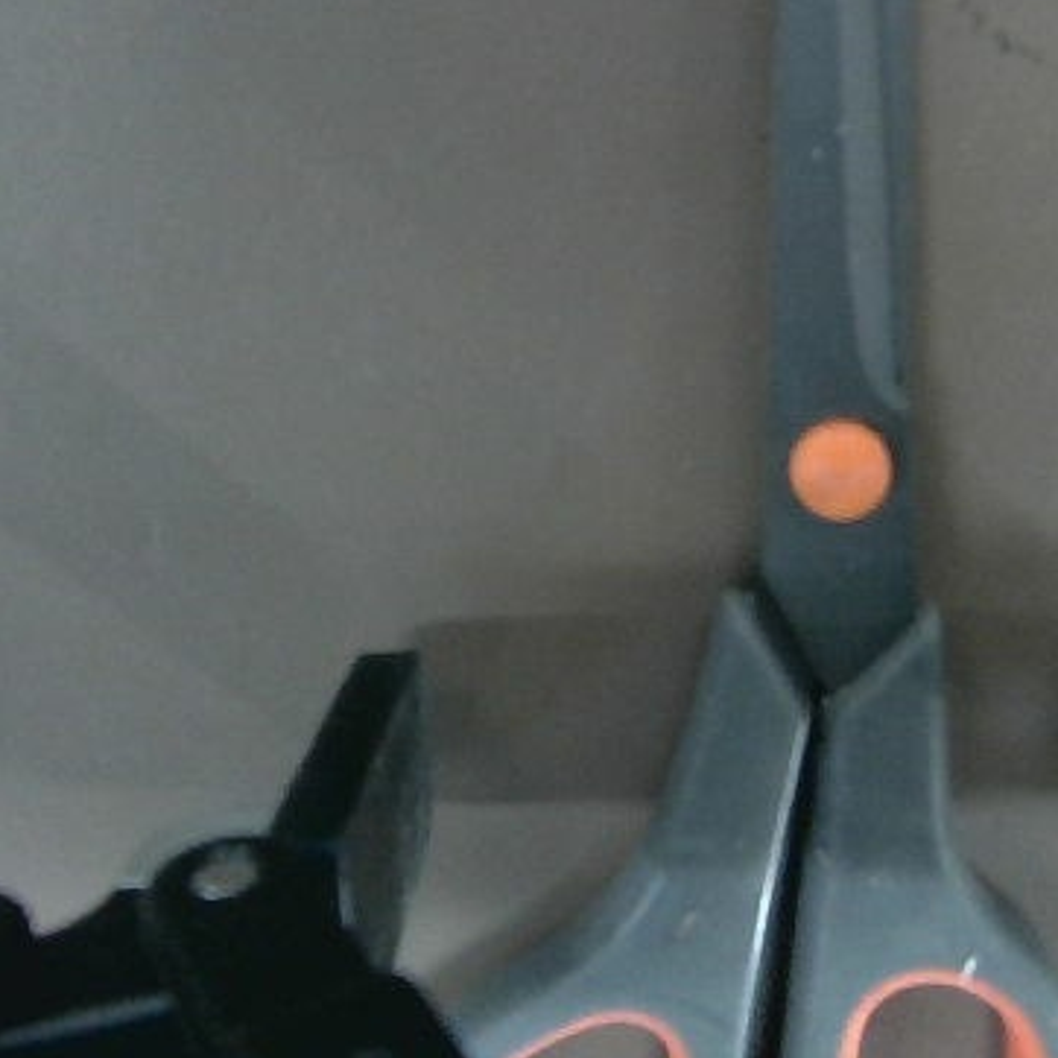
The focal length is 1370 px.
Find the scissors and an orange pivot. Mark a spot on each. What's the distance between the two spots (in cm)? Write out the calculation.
Scissors: pixel (796, 889), depth ≈ 14.4 cm
Orange pivot: pixel (840, 466), depth ≈ 13.5 cm
Difference across the image ≈ 4.5 cm
Depth difference = 14.4 - 13.5 = 0.9 cm
Straight-line distance = sqrt(difference across the image^2 + depth difference^2) = sqrt(4.5^2 + 0.9^2) = 4.6 cm
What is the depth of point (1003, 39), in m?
0.13
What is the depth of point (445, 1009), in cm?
15.7
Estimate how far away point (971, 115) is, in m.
0.13
